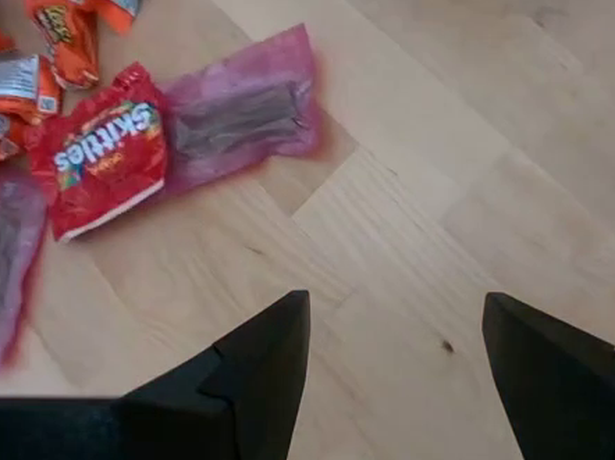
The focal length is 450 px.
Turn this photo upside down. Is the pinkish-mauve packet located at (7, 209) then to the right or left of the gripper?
right
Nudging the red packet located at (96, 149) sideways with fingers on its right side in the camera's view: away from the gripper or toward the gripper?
away from the gripper
